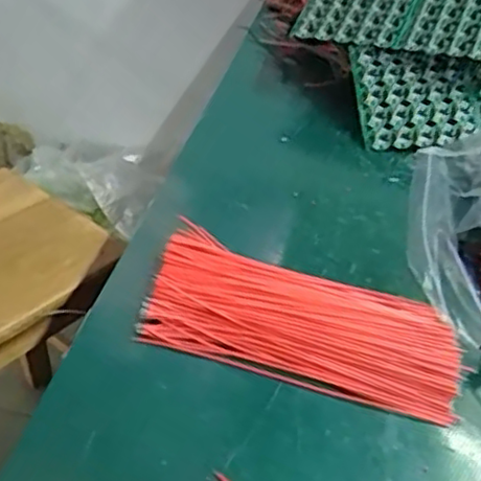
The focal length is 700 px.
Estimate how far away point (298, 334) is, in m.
0.40
